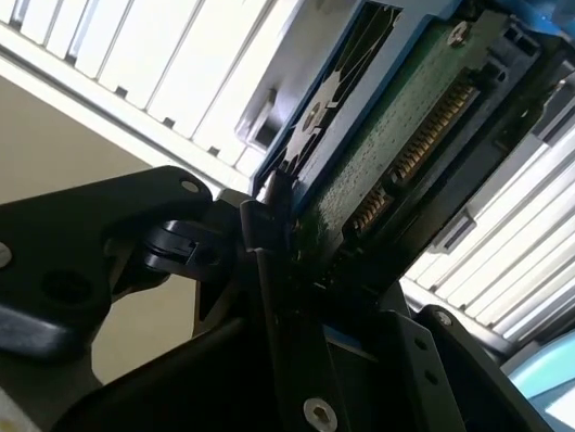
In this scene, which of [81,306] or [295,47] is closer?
[81,306]

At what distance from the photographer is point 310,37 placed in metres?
0.30

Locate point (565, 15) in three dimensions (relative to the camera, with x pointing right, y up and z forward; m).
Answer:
(0.048, 0.035, 0.075)

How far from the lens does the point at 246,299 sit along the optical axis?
0.09 metres

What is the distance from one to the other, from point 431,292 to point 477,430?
12.85 inches

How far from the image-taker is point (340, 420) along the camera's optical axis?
6.8 cm

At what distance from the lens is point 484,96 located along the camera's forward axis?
0.09m

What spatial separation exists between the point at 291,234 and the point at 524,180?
29.0cm

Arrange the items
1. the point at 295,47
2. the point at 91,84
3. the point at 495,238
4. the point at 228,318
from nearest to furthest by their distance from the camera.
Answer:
the point at 228,318 → the point at 295,47 → the point at 91,84 → the point at 495,238

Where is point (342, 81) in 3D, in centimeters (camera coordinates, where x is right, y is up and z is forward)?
(1.9, 4.7, 15.1)

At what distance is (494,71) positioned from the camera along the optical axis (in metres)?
0.09

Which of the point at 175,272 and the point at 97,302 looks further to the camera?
the point at 175,272

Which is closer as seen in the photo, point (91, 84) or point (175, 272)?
point (175, 272)

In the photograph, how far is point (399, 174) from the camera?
0.322 feet

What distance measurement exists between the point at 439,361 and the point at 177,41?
0.29m

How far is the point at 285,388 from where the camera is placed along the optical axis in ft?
0.22

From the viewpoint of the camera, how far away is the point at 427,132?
9.4cm

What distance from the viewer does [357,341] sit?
105 millimetres

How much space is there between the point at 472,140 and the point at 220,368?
68mm

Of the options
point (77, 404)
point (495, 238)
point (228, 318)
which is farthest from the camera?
point (495, 238)

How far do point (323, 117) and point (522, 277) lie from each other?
32.7 cm

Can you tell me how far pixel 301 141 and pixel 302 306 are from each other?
0.277 feet

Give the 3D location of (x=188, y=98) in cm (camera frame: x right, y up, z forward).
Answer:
(-7.5, 8.9, 32.9)
